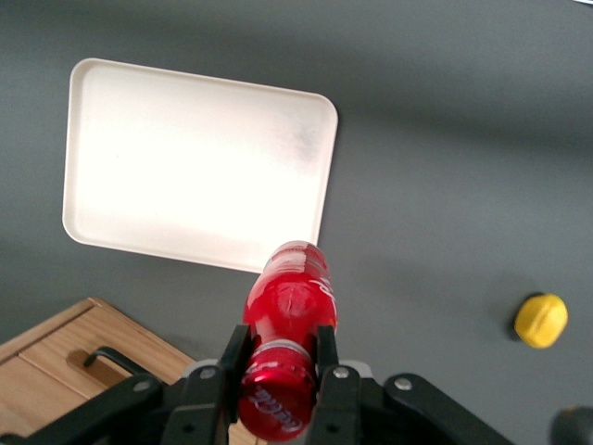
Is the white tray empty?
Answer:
Yes, it is empty.
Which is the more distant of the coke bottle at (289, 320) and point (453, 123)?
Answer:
point (453, 123)
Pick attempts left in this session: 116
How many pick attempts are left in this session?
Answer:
There are 116 pick attempts left in this session.
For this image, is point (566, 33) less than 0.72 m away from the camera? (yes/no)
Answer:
yes
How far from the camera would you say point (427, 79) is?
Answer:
0.497 m
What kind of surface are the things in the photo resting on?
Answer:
A plain grey surface
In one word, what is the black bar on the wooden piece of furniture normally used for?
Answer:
Opening
